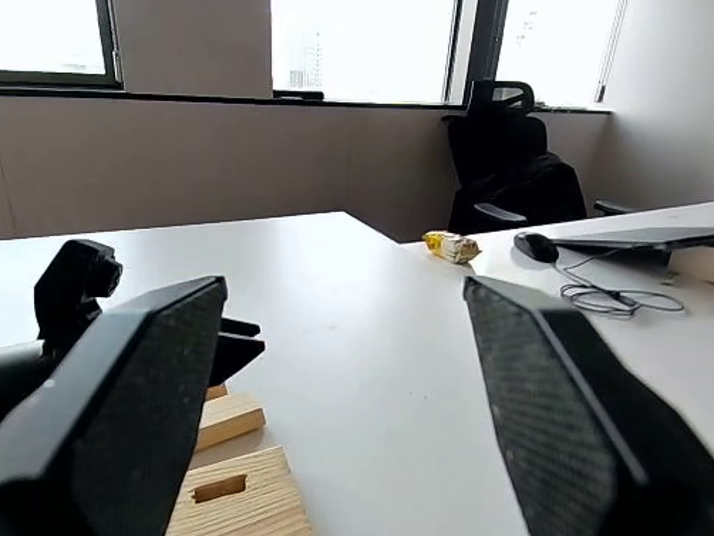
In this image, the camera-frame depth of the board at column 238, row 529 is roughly 0.278m.
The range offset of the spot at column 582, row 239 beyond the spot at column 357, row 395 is 0.427m.
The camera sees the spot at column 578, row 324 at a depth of 0.074m.
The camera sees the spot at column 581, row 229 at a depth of 1.012m.
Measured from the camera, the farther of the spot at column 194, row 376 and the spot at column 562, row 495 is the spot at column 194, row 376.
